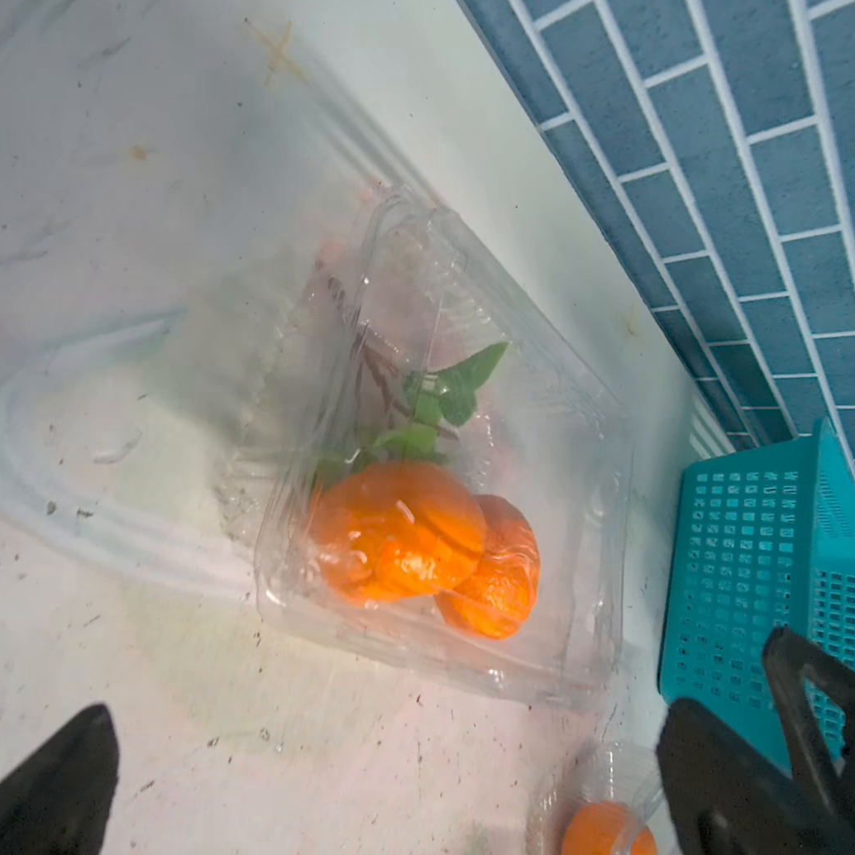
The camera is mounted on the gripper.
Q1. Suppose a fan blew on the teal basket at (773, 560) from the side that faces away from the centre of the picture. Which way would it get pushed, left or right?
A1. Left

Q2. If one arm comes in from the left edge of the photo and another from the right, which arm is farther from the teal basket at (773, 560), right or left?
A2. Left

